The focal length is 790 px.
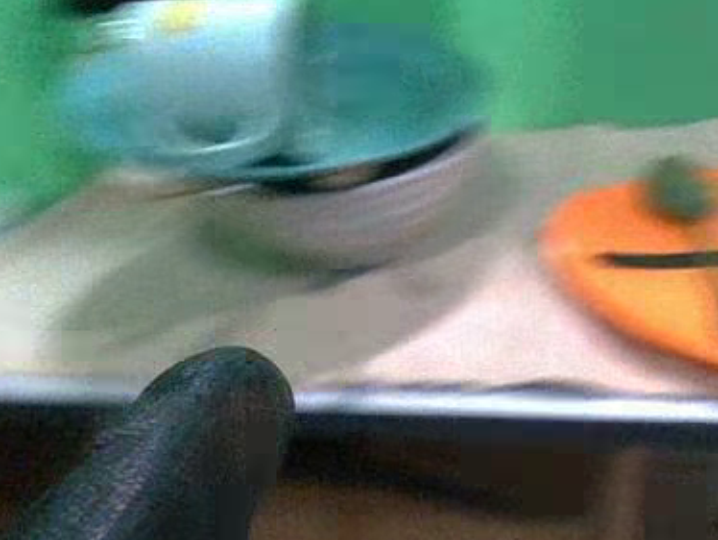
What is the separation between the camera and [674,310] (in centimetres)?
33.1

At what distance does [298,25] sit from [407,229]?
10.7 centimetres

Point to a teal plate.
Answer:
(367, 89)

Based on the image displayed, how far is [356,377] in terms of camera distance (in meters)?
0.35

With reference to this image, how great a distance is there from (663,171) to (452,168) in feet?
0.41

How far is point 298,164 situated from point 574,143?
9.02 inches

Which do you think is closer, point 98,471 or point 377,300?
point 98,471

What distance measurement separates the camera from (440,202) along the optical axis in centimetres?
39.5

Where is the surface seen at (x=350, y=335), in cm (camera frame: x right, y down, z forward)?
(-0.3, 3.2, 37.7)

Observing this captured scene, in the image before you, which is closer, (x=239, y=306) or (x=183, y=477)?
(x=183, y=477)

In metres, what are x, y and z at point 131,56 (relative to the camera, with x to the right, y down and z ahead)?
(-0.094, -0.088, 0.352)

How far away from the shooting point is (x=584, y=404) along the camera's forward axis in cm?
30.2

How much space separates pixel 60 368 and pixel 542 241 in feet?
0.83

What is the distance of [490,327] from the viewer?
0.36 m

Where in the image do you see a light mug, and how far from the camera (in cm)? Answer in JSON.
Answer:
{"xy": [202, 52], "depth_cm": 34.5}

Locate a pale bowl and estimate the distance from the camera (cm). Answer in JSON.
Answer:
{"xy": [348, 206], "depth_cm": 36.3}

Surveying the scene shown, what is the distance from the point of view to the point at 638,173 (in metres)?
0.46

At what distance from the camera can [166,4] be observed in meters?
0.37

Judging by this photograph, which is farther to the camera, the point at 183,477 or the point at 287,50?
the point at 287,50

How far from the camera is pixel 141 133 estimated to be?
13.82 inches
